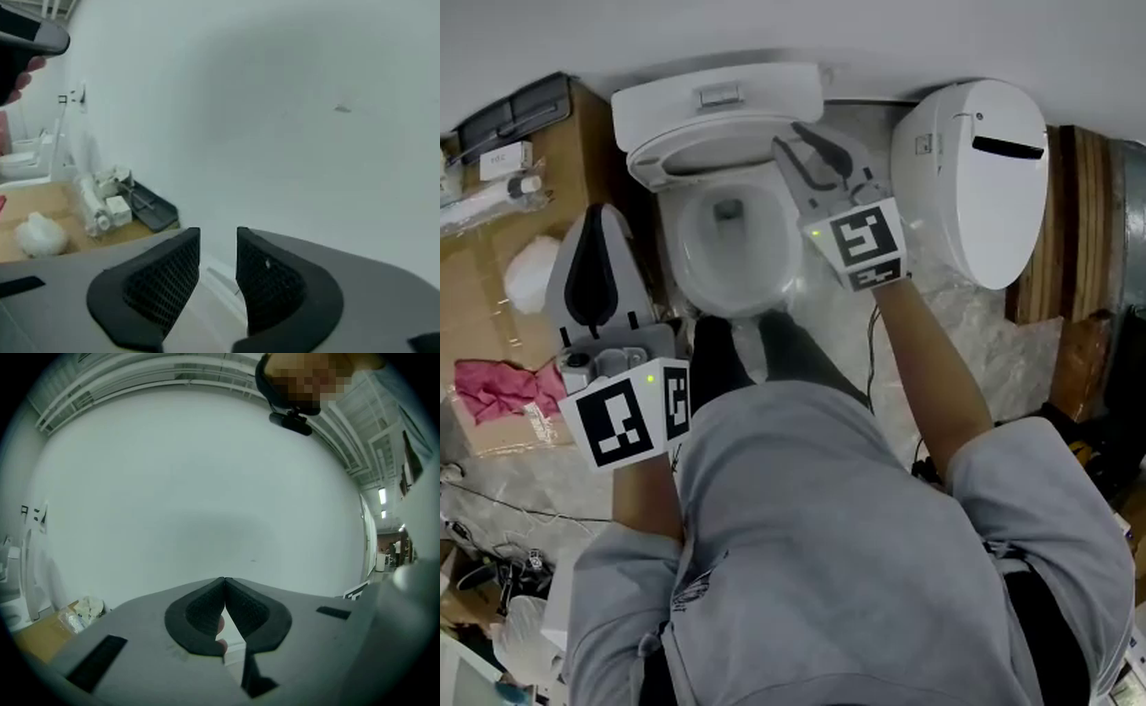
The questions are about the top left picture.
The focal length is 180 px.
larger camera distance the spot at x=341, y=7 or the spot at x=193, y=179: The spot at x=193, y=179.
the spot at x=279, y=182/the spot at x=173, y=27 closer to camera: The spot at x=279, y=182.
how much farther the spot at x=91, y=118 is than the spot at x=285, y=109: 754 mm.
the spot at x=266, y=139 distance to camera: 352 mm.
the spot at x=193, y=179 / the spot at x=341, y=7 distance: 510 mm.
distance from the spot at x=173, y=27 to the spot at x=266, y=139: 469 mm.
